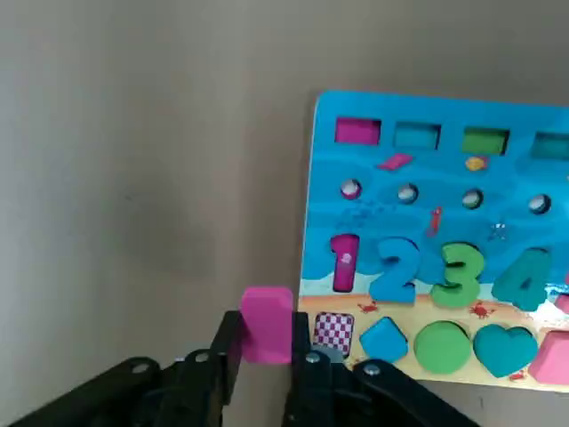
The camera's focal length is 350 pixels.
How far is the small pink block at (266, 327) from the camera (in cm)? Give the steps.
Actual span ≈ 3.5 cm
Edge pixels: (266, 286), (266, 364)
Apparent span = 364 − 286 = 78 px
Distance from the camera = focal length × actual span ÷ apparent span = 350 × 3.5 ÷ 78 = 15.7 cm
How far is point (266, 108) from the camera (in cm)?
19.4
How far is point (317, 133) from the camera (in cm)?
19.1
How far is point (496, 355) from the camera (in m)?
0.215
